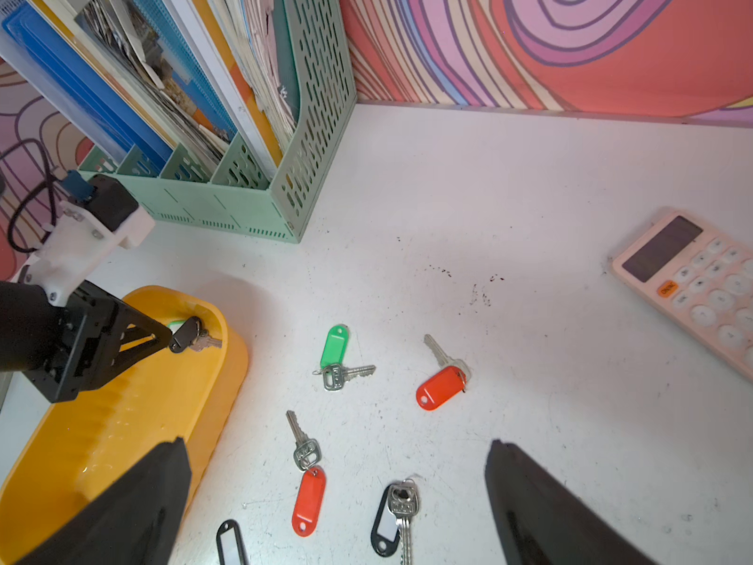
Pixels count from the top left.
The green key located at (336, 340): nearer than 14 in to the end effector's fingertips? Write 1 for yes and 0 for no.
1
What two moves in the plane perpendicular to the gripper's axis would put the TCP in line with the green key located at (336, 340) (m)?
Left 0.008 m, down 0.113 m
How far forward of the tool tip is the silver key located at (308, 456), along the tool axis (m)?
0.135 m
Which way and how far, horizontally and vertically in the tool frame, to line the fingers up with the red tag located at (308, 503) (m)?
Left 0.031 m, down 0.199 m
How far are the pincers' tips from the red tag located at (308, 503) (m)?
0.227 m
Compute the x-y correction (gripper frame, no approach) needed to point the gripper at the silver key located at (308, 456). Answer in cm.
Left 3.3 cm, down 18.1 cm
